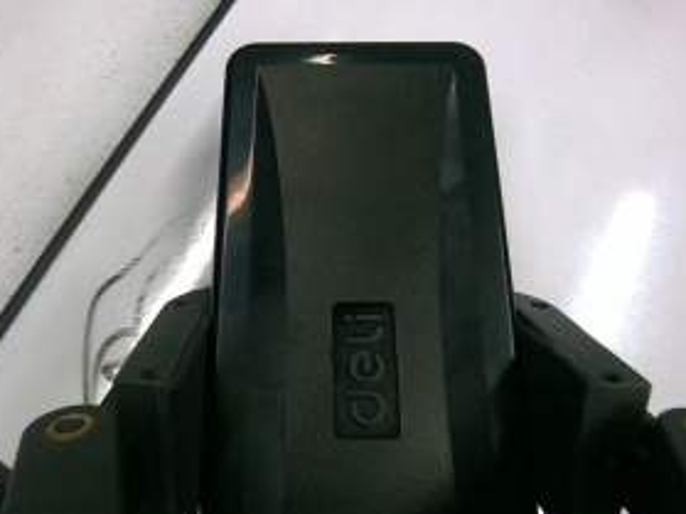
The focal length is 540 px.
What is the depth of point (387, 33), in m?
0.137
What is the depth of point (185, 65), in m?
0.133
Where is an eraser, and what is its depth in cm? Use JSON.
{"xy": [357, 306], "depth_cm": 7.8}
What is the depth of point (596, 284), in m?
0.117
